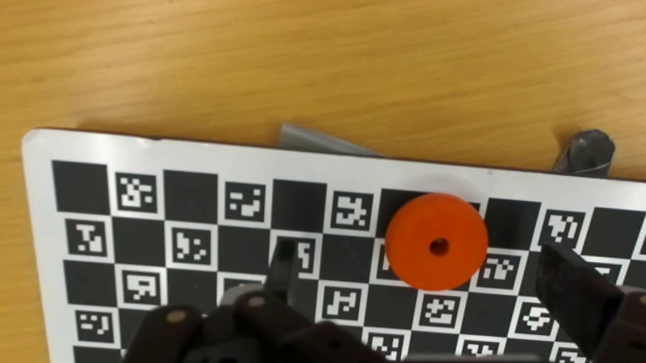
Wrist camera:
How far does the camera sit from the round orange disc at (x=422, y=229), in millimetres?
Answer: Approximately 157mm
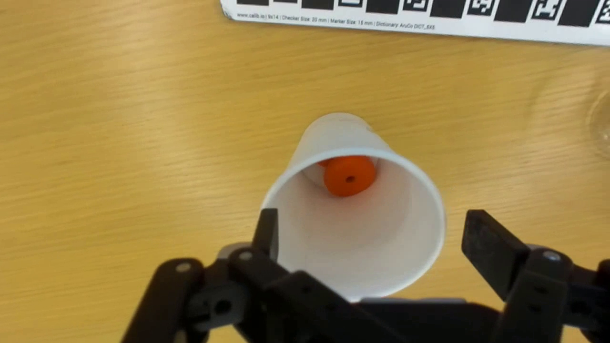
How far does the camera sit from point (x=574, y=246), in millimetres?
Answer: Approximately 298mm
